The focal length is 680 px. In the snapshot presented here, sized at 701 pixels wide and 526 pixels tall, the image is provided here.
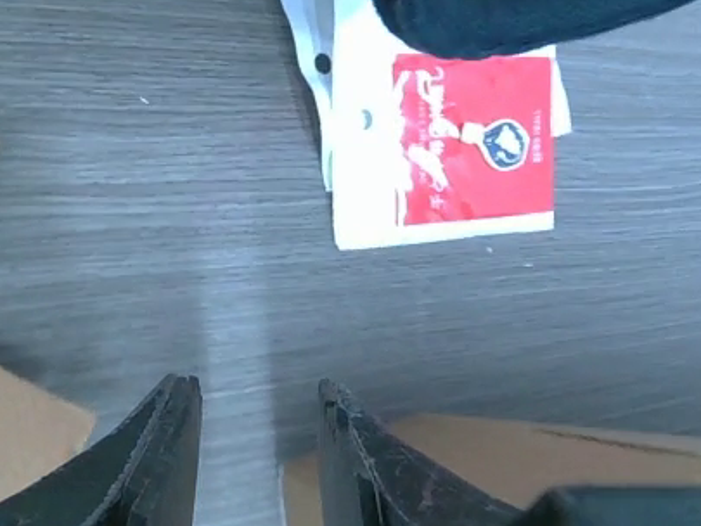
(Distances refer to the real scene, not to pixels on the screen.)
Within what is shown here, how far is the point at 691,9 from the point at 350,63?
20.1 centimetres

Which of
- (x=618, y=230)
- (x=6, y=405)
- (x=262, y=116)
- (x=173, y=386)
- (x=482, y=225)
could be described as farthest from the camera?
(x=618, y=230)

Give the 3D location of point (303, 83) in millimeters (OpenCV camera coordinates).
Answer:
(-18, -67, 259)

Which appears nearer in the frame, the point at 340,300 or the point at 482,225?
the point at 340,300

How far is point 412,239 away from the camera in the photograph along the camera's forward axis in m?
0.275

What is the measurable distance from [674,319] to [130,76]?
27.3 centimetres

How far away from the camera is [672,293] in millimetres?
344

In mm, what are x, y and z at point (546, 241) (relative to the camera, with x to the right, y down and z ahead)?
(84, -9, 309)

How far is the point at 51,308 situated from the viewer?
0.211 metres

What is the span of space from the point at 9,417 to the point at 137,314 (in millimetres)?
53

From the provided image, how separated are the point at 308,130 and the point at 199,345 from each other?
0.090 m

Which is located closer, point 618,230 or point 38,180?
point 38,180

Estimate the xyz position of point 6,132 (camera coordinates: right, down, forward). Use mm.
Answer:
(-110, -42, 208)

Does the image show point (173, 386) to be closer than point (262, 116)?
Yes

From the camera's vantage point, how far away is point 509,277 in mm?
299

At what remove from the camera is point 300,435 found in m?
0.249

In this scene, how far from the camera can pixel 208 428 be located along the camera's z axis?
0.763 feet

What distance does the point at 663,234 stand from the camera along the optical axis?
344mm

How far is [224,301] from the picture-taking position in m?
0.239

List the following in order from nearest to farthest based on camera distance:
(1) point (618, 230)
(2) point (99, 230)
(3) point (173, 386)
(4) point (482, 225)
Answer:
(3) point (173, 386) → (2) point (99, 230) → (4) point (482, 225) → (1) point (618, 230)

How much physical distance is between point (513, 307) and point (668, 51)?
0.511 ft

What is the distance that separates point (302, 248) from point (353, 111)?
2.15 inches

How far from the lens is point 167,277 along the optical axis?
22.9cm
